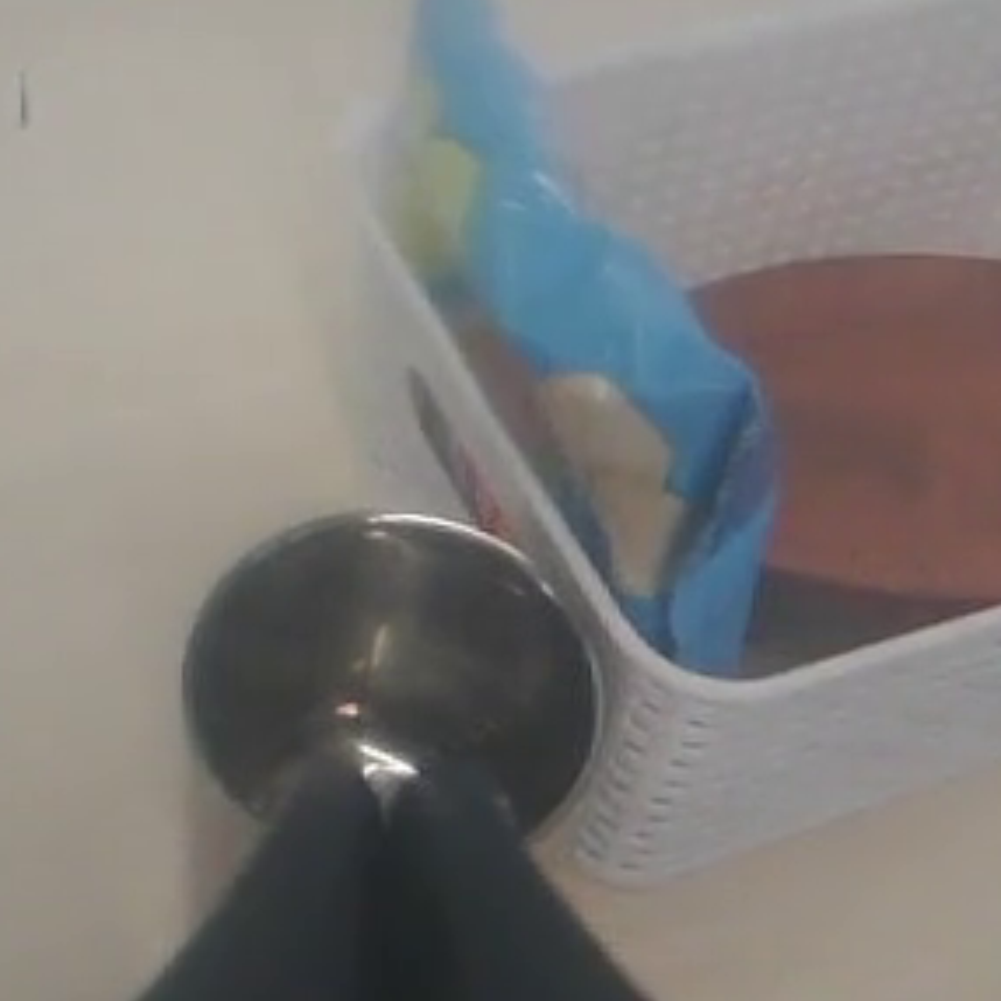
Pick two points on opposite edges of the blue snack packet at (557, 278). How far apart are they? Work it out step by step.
Physical span ≈ 12.1 cm
Edges: (413, 39), (752, 599)
Span in the image = √((752 - 413)² + (599 - 39)²) = 655 px
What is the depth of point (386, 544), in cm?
30.0
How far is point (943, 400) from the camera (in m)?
0.394
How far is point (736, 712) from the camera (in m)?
0.268
